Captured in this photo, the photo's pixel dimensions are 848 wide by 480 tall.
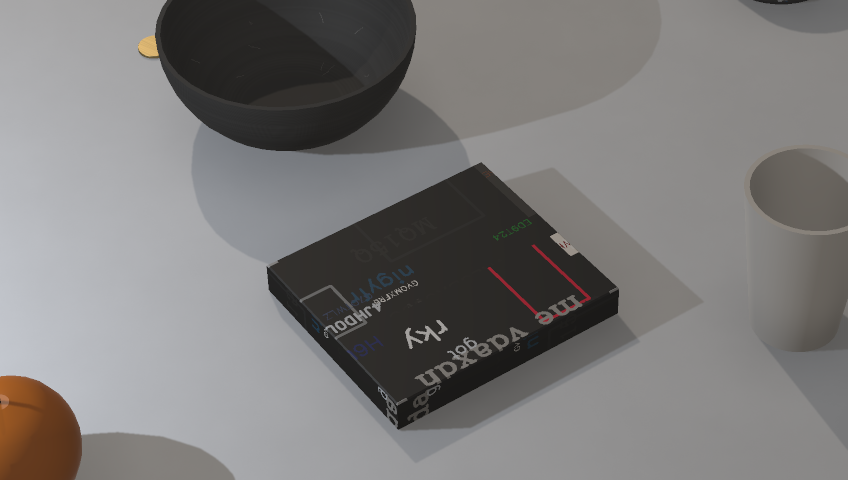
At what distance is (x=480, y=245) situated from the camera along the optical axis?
126.7 centimetres

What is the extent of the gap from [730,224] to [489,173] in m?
0.141

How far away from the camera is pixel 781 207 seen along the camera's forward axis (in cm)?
122.7

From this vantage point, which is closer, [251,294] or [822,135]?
[251,294]

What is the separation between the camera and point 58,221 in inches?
51.86

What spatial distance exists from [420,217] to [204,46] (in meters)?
0.199

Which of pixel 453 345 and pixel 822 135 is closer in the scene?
pixel 453 345

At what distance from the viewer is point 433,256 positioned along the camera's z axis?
1.261 m

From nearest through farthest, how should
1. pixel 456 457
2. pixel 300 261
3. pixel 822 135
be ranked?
1. pixel 456 457
2. pixel 300 261
3. pixel 822 135

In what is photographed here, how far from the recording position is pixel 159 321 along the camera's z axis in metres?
1.257

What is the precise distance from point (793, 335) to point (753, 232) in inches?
2.79

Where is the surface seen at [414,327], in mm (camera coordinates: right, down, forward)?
(-5, 47, 1222)

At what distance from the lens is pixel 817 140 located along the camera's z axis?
135.7cm

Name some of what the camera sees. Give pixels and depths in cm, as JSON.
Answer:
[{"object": "box", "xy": [441, 293], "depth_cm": 124.0}]

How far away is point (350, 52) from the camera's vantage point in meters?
1.402

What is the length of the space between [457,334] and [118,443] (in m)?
0.188

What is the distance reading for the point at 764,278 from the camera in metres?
1.200

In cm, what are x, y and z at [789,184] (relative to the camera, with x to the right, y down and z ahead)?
(19.5, -3.0, 121.9)
